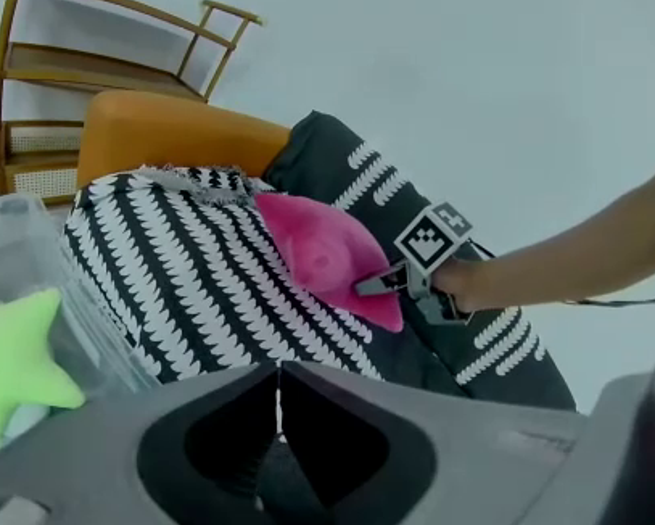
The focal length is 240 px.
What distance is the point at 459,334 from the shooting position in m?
0.742

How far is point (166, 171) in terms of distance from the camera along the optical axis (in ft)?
1.170

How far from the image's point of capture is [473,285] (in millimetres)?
309

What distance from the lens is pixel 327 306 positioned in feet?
1.573

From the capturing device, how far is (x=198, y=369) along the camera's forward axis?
0.287 metres

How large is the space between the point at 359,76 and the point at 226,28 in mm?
597

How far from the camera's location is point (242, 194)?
53.1 centimetres

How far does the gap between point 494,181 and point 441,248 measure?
1.975 ft

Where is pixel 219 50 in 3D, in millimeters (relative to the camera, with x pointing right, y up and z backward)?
(-432, 922, -752)

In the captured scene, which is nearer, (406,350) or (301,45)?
(406,350)

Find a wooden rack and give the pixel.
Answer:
(110, 28)

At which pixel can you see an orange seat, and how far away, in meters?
(174, 131), 0.349 meters

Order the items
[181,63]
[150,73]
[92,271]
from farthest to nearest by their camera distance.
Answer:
[181,63], [150,73], [92,271]

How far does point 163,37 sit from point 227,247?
0.950 meters

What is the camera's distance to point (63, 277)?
305 mm

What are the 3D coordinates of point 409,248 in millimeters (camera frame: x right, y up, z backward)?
(111, 18, -327)

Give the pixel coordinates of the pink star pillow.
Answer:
(319, 255)

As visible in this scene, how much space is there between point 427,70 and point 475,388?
1.065 metres

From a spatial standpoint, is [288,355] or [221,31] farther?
[221,31]

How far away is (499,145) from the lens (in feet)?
2.138
